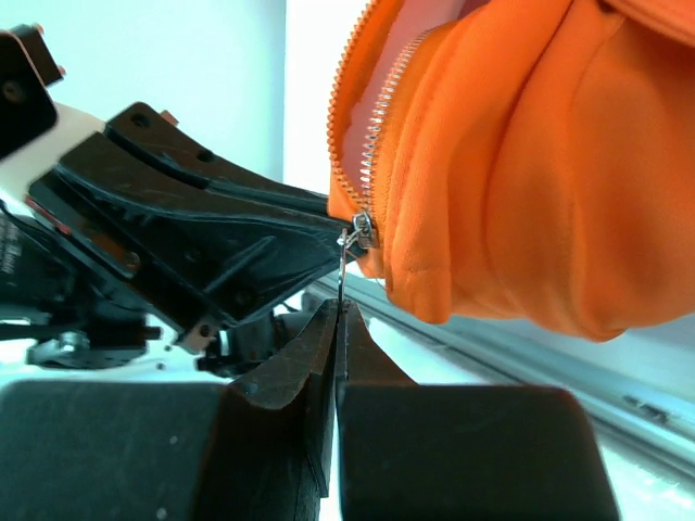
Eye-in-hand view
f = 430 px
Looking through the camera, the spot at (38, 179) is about 0.167 metres away.
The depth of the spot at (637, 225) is 0.139 metres.
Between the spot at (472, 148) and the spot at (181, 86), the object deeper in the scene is the spot at (181, 86).
